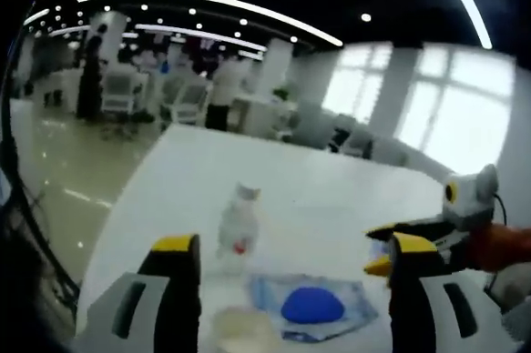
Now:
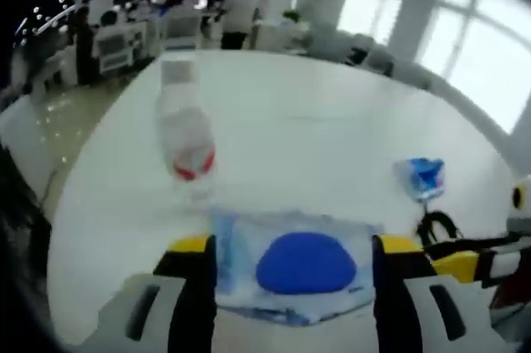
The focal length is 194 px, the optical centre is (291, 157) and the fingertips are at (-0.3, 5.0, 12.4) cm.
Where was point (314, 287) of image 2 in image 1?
[319, 319]
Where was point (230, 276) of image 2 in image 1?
[266, 313]
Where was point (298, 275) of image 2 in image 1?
[308, 311]
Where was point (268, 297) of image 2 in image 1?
[291, 325]
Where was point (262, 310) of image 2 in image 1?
[288, 332]
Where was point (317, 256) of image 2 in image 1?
[319, 300]
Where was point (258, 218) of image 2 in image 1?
[278, 279]
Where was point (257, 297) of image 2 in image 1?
[284, 326]
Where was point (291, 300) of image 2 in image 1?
[305, 327]
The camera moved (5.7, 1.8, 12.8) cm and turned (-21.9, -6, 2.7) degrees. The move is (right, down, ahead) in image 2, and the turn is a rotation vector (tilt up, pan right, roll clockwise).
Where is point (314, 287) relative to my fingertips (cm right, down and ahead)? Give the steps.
In image 1: (319, 319)
Lens distortion: too large to triangulate
Depth by eye ≈ 16.2 cm
Right of the camera ≈ 2.3 cm
Down from the camera ≈ 13.2 cm
Offset = (right, down, depth) - fingertips = (2.3, 13.2, 16.2) - (-0.3, 5.0, 12.4) = (2.6, 8.2, 3.8) cm
Would the fingertips close on that exact spot? no
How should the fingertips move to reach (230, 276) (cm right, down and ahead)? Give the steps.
In image 1: (266, 313)
Lens distortion: too large to triangulate
Depth by eye ≈ 15.3 cm
Right of the camera ≈ -5.8 cm
Down from the camera ≈ 11.4 cm
Offset = (right, down, depth) - fingertips = (-5.8, 11.4, 15.3) - (-0.3, 5.0, 12.4) = (-5.5, 6.4, 2.9) cm
Would the fingertips close on that exact spot? no
